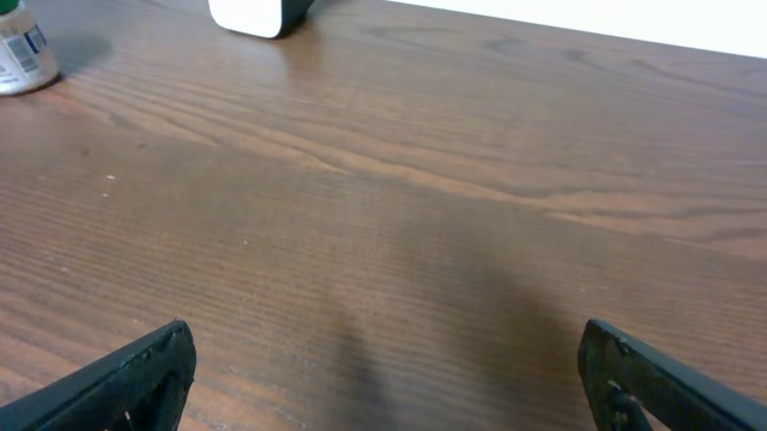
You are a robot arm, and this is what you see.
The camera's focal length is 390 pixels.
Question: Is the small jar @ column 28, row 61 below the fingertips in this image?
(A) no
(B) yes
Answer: A

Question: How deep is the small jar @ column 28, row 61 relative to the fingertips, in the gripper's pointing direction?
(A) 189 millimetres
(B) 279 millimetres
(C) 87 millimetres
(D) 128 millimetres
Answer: B

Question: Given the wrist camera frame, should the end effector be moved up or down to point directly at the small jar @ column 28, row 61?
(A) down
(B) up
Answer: B

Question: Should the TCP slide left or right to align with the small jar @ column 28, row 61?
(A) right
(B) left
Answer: B

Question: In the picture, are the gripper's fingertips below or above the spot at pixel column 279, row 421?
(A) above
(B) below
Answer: A

